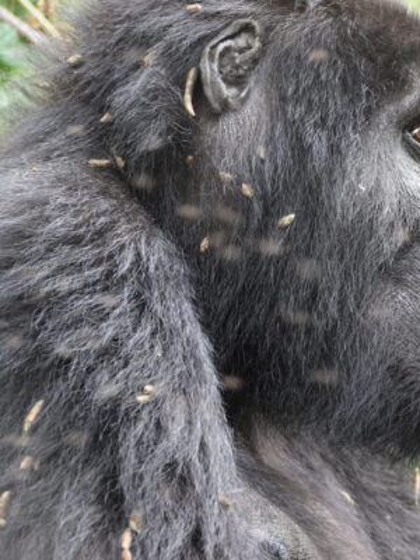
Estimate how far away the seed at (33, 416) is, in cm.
320.0
